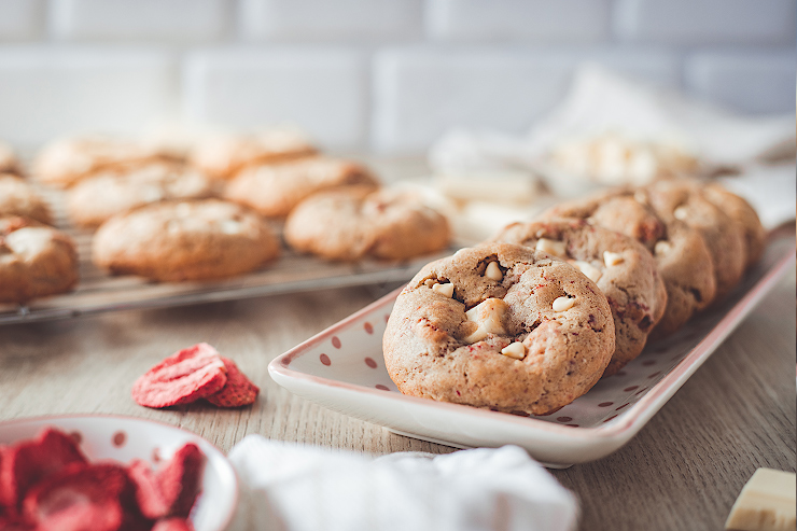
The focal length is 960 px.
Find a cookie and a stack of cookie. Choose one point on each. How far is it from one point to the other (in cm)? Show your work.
Cookie: pixel (499, 331), depth ≈ 29.3 cm
Stack of cookie: pixel (568, 296), depth ≈ 29.7 cm
Difference across the image ≈ 2.4 cm
Depth difference = 29.7 − 29.3 = 0.4 cm
Straight-line distance = √(difference across the image² + depth difference²) = √(2.4² + 0.4²) = 2.4 cm
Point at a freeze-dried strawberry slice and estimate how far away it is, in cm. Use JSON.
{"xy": [181, 378], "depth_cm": 34.3}
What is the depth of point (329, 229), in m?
0.45
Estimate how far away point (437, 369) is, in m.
0.28
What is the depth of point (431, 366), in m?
0.28
